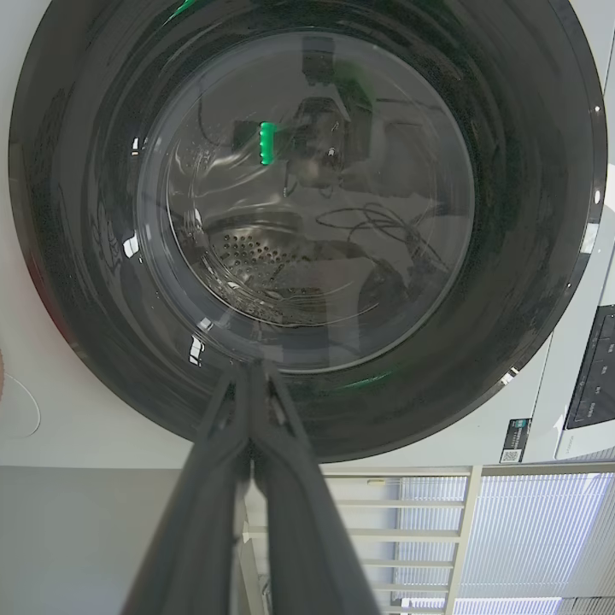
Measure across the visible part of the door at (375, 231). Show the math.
Actual size ≈ 42.5 cm
Endpoints: (29, 231), (586, 231)
Size in the image = 586 − 29 = 557 px
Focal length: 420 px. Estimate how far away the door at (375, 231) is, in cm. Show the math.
Distance from the camera = focal length × actual size ÷ size in the image = 420 × 42.5 ÷ 557 = 32.0 cm
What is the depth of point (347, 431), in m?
0.397
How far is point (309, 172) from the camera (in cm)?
34.9
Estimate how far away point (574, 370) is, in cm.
38.7
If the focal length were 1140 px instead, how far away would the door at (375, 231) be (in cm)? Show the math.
Distance from the camera = focal length × actual size ÷ size in the image = 1140 × 42.5 ÷ 557 = 87.0 cm
